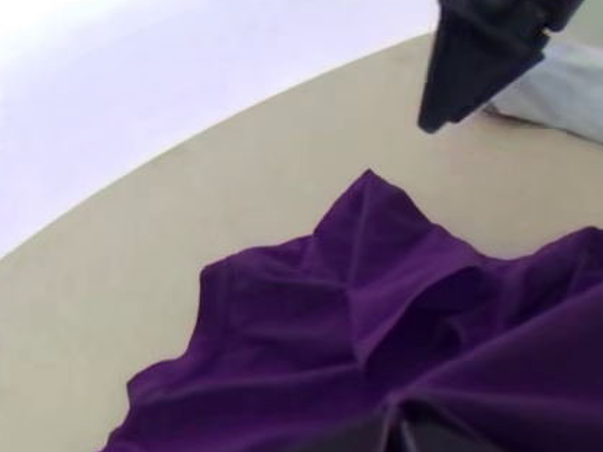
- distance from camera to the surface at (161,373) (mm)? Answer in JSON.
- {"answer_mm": 308}
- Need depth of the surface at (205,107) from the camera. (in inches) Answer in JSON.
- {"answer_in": 25.7}
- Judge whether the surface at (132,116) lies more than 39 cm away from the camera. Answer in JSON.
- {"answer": true}
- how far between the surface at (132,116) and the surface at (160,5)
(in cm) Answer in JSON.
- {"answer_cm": 14.0}
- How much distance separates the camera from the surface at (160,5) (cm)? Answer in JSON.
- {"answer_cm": 53.4}
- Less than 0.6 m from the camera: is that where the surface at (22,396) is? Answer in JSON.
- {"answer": true}
